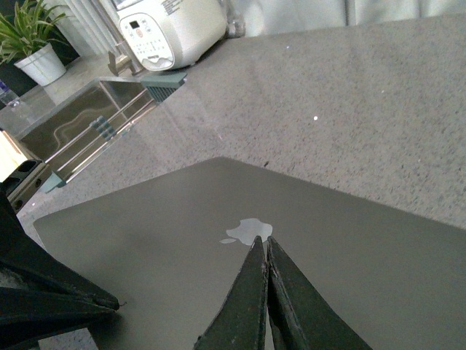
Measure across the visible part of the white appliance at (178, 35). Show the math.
Real span ≈ 23.6 cm
Opposite edges: (123, 35), (223, 35)
Apparent span = 223 - 123 = 100 px
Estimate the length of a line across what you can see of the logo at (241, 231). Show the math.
Real span ≈ 4.3 cm
Opposite edges: (226, 231), (271, 231)
Apparent span = 271 - 226 = 45 px
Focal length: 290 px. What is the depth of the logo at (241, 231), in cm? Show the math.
Distance from the camera = focal length · real span / apparent span = 290 · 4.3 / 45 = 27.7 cm
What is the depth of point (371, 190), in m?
0.256
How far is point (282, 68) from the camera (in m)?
0.500
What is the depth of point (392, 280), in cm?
18.7
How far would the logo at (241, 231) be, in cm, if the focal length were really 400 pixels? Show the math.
Distance from the camera = focal length · real span / apparent span = 400 · 4.3 / 45 = 38.2 cm
